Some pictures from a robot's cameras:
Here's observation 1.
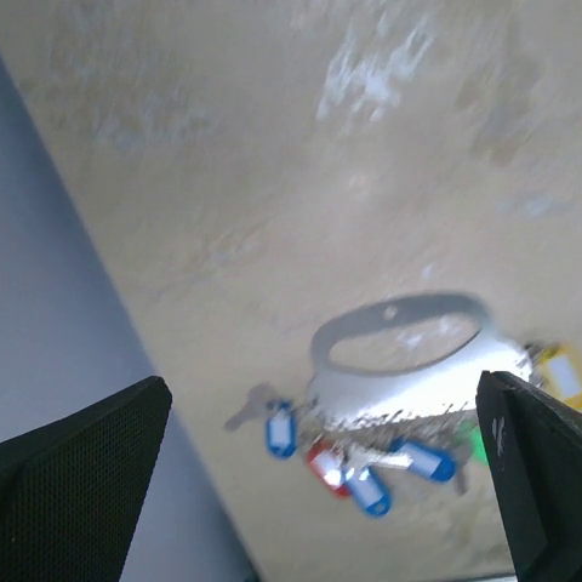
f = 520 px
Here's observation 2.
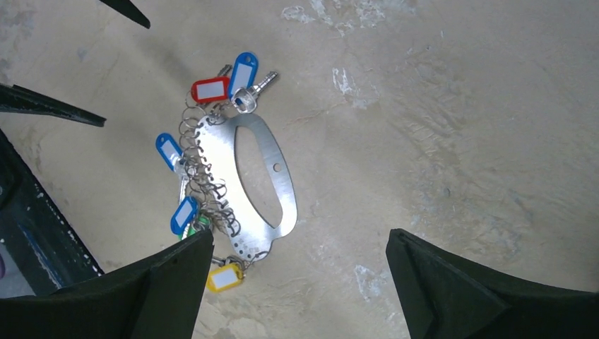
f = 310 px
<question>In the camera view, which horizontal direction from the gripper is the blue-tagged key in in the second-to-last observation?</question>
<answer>right</answer>
